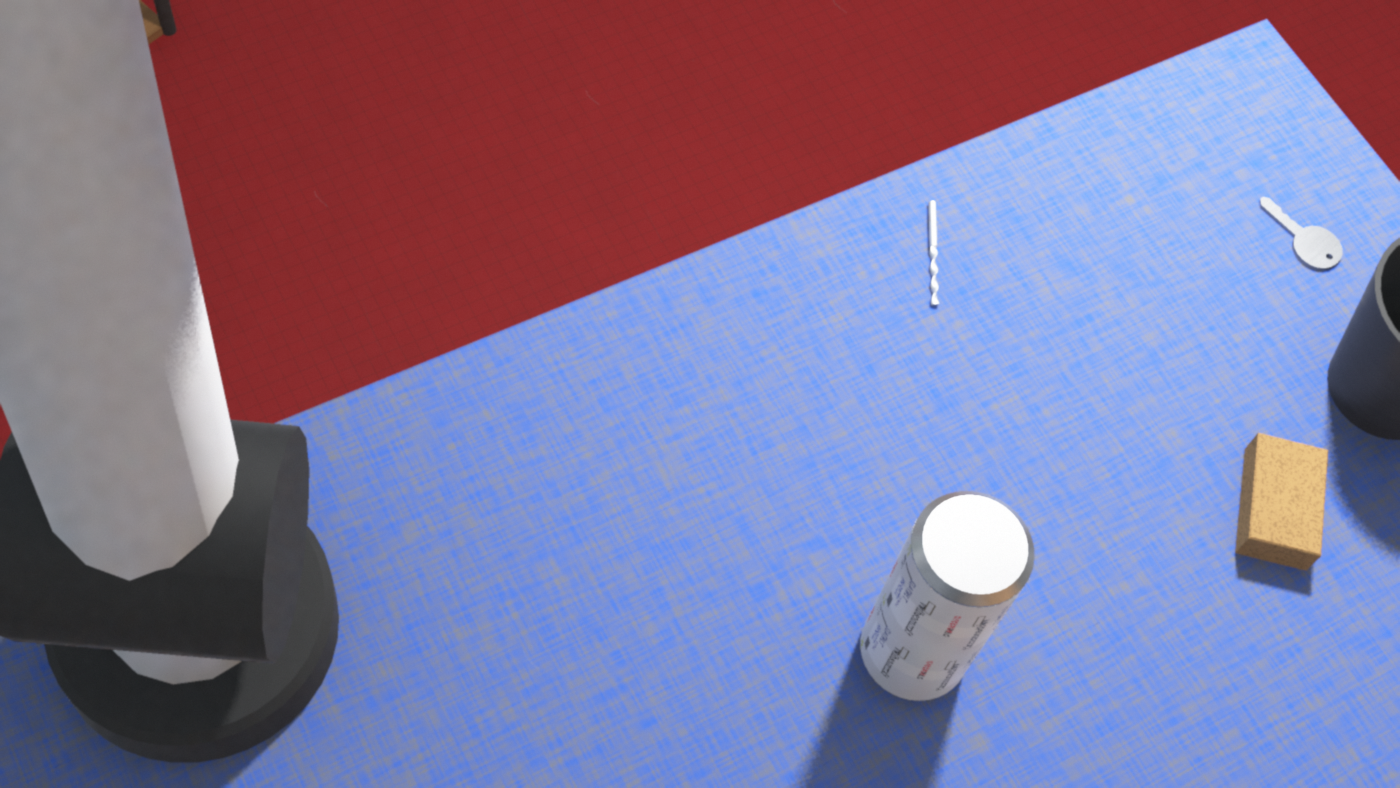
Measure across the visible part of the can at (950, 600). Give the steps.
Real size: about 5.1 cm
Edges: (895, 563), (994, 629)
Apparent size = sqrt((994 - 895)^2 + (629 - 563)^2) = 119 px
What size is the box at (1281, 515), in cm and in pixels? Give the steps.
Real size: about 6.5 cm
Edges: (1277, 563), (1288, 440)
Apparent size = sqrt((1288 - 1277)^2 + (563 - 440)^2) = 123 px
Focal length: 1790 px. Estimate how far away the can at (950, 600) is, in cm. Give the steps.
Depth = focal length * real size / apparent size = 1790 * 5.1 / 119 = 76.7 cm
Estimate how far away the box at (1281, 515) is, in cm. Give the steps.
Depth = focal length * real size / apparent size = 1790 * 6.5 / 123 = 94.6 cm
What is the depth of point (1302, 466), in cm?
91.9
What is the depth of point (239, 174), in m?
1.82
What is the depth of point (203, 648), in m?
0.72
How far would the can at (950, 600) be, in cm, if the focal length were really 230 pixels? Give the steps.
Depth = focal length * real size / apparent size = 230 * 5.1 / 119 = 9.9 cm
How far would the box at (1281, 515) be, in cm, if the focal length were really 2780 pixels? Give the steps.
Depth = focal length * real size / apparent size = 2780 * 6.5 / 123 = 146.9 cm
